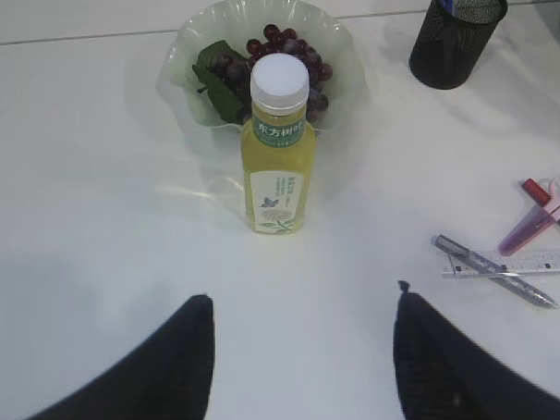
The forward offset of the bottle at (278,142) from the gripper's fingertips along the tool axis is 0.235 m.
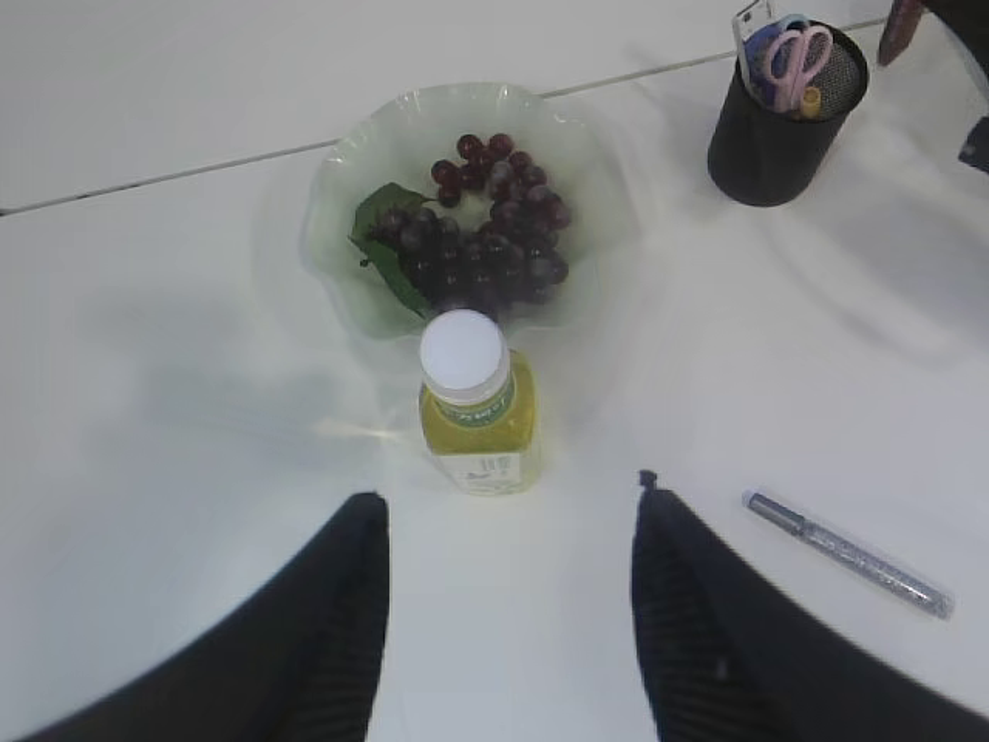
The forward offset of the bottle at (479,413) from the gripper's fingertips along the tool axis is 0.223 m.
